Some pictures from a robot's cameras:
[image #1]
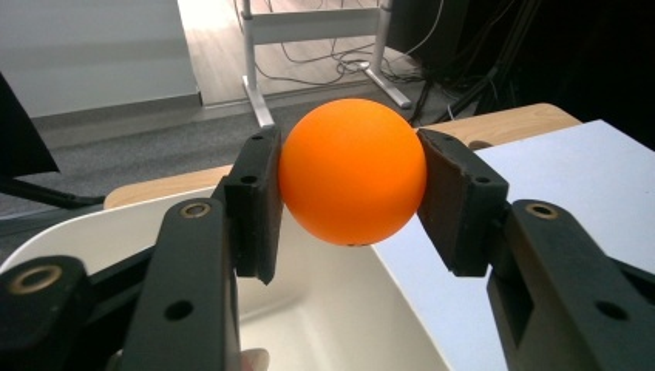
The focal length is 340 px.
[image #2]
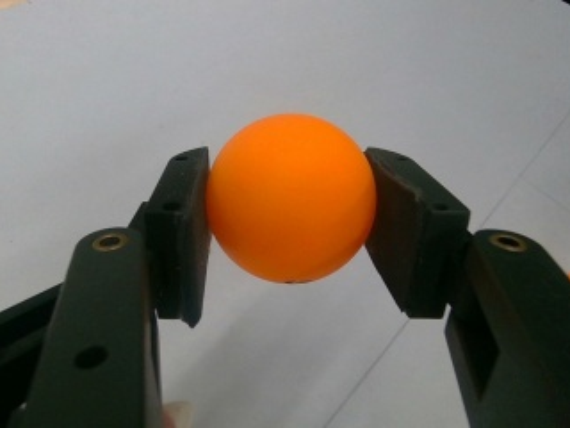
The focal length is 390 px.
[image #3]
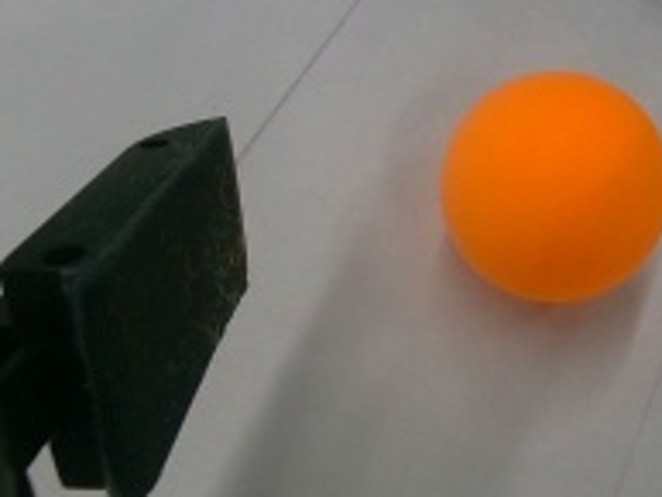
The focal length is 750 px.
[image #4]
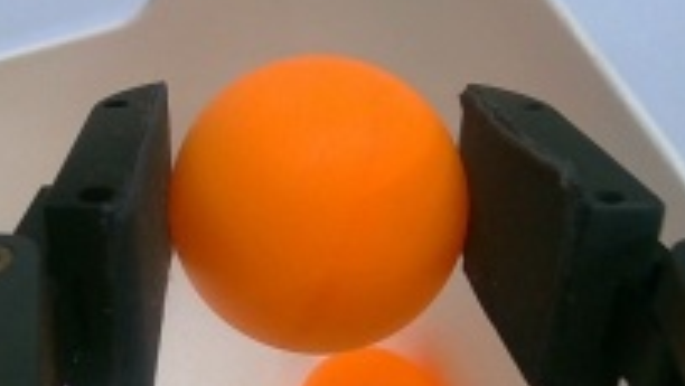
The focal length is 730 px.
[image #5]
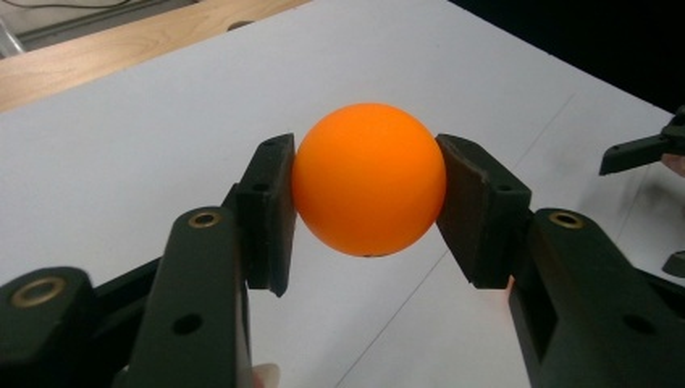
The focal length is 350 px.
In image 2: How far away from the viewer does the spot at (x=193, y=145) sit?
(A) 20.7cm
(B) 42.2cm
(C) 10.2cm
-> (A)
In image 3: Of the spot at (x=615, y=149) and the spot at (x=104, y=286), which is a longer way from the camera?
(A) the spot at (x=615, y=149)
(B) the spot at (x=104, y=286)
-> (A)
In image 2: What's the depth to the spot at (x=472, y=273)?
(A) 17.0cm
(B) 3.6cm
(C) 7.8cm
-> (C)
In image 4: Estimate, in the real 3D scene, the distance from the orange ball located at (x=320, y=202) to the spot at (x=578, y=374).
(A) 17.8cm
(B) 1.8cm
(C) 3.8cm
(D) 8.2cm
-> (C)
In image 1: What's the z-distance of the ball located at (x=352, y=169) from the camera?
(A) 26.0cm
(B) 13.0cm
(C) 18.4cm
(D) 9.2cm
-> (D)
